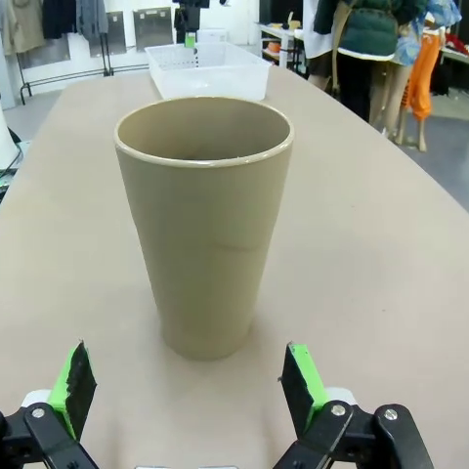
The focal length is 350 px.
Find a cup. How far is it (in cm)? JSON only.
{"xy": [204, 225], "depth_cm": 15.1}
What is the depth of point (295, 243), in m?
0.329
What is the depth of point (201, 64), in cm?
80.6
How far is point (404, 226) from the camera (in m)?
0.342
